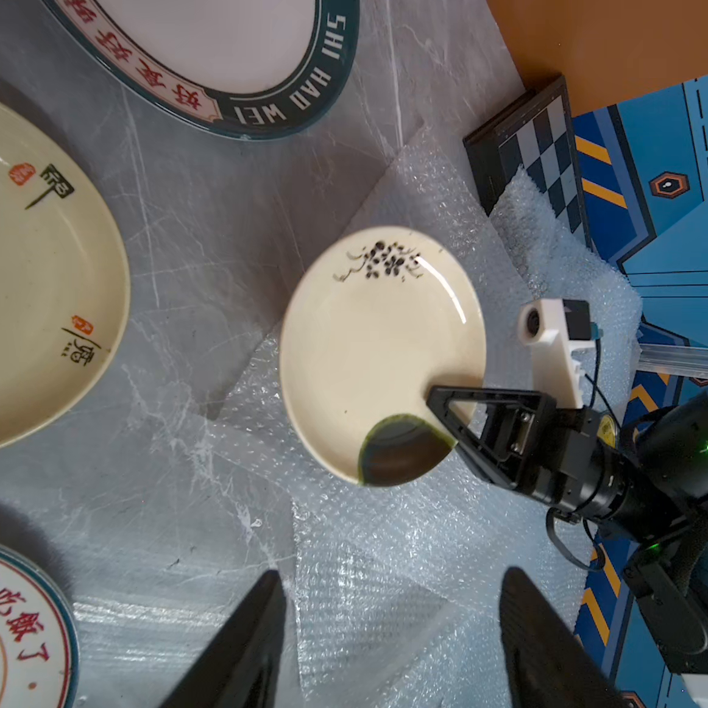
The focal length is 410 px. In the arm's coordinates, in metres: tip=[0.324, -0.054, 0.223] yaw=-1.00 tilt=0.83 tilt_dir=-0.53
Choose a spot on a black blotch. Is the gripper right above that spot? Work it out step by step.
Black blotch: pixel (402, 454)
Where the gripper would land: (152, 416)
Gap right in the image: about 0.128 m
Gap up in the image: about -0.034 m
Image right, in the arm's axes = (cos(yaw), sin(yaw)) = (cos(-1.00), sin(-1.00)) = (0.540, -0.841)
Image up, in the arm's axes = (-sin(yaw), cos(yaw)) = (0.841, 0.540)
Move = gap right * image right + gap up * image up = 0.128 * (0.540, -0.841) + (-0.034) * (0.841, 0.540) = (0.041, -0.126) m
Goal = tip + move = (0.324, -0.054) + (0.041, -0.126) = (0.365, -0.180) m
Distance to move = sqrt(0.041^2 + (-0.126)^2) = 0.133 m
Lined up (within 0.02 m)? 0.133 >= 0.02, so no
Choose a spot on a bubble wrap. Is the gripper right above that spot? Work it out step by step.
Bubble wrap: pixel (379, 571)
Where the gripper would land: (152, 416)
Gap right in the image: about 0.176 m
Gap up in the image: about -0.172 m
Image right, in the arm's axes = (cos(yaw), sin(yaw)) = (cos(-1.00), sin(-1.00)) = (0.540, -0.841)
Image up, in the arm's axes = (-sin(yaw), cos(yaw)) = (0.841, 0.540)
Move = gap right * image right + gap up * image up = 0.176 * (0.540, -0.841) + (-0.172) * (0.841, 0.540) = (-0.050, -0.241) m
Goal = tip + move = (0.324, -0.054) + (-0.050, -0.241) = (0.274, -0.295) m
Distance to move = sqrt((-0.050)^2 + (-0.241)^2) = 0.246 m
Lined up (within 0.02 m)? 0.246 >= 0.02, so no
